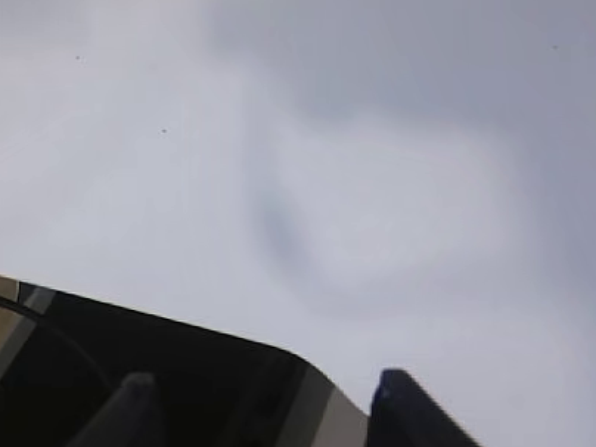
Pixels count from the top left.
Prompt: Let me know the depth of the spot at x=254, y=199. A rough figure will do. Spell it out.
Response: thirty-one centimetres

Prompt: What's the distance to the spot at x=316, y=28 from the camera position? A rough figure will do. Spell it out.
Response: thirty centimetres

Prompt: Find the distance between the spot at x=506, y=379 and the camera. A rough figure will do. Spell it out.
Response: thirty centimetres

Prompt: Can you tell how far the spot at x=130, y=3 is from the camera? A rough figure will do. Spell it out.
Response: thirty-one centimetres

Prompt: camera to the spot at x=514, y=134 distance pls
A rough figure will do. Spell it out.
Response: twenty-nine centimetres

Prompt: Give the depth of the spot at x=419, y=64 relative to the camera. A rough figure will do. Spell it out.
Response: twenty-nine centimetres

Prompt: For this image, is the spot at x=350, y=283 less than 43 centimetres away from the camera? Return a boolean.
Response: true

